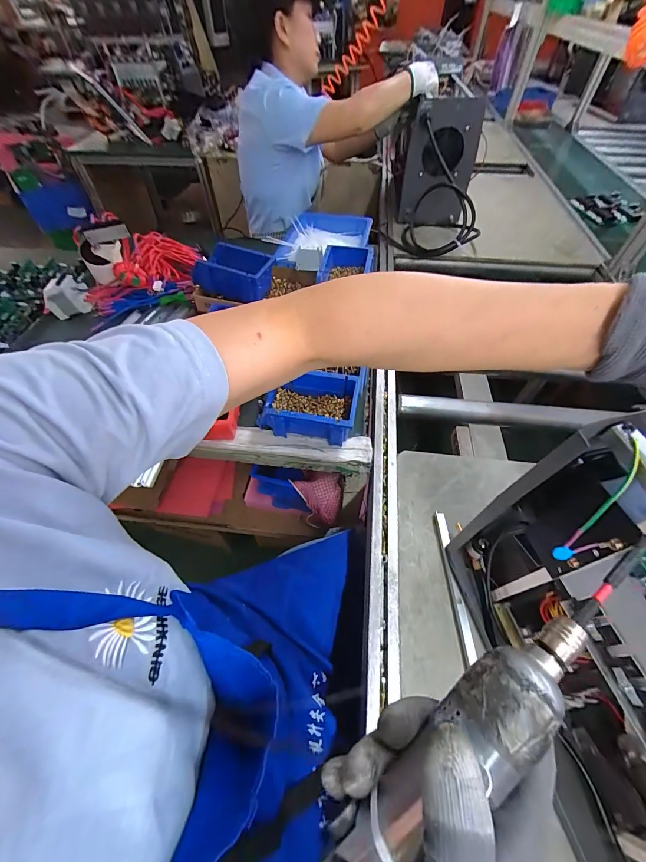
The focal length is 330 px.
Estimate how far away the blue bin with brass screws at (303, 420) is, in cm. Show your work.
Edges: (261, 408), (358, 408)
Actual size ≈ 16.3 cm
Size in the image = 358 − 261 = 97 px
Depth = focal length × actual size ÷ size in the image = 330 × 16.3 ÷ 97 = 55.5 cm
